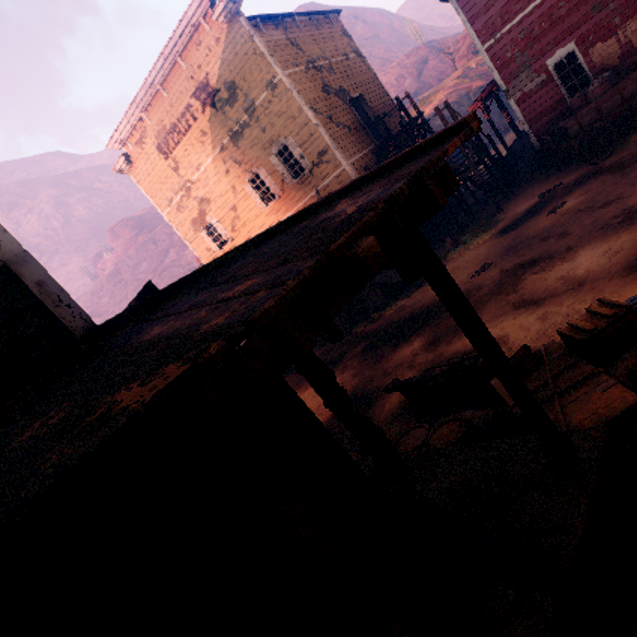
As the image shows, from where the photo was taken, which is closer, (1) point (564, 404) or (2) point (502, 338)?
(1) point (564, 404)

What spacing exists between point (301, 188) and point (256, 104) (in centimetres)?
360

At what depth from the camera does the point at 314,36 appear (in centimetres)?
2221

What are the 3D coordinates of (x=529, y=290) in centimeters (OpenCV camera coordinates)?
(459, -60, 1031)

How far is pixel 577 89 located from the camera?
17.0 meters

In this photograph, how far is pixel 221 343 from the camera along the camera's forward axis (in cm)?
180

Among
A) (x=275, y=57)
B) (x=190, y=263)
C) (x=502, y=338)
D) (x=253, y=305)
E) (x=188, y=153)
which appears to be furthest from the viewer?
(x=190, y=263)

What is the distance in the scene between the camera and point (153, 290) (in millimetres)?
6979

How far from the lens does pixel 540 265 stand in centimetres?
1117

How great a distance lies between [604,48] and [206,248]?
1846 cm

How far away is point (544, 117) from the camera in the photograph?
1755 cm

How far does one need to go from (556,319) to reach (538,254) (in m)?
3.93

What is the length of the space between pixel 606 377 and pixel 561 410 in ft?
1.93

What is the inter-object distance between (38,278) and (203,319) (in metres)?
2.03

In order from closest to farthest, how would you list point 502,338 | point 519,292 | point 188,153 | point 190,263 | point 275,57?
point 502,338 → point 519,292 → point 275,57 → point 188,153 → point 190,263

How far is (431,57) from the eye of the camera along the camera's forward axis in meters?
70.3

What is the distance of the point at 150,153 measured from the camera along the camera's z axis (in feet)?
78.4

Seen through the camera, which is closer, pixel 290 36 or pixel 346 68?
pixel 290 36

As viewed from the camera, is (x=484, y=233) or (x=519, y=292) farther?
(x=484, y=233)

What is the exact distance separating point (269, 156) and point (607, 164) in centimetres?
1281

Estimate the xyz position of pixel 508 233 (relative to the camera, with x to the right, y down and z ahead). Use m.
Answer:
(6.03, -2.68, 15.24)

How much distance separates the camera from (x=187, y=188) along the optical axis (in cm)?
2393

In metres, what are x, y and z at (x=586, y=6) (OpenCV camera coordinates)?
(8.47, -9.79, 15.62)
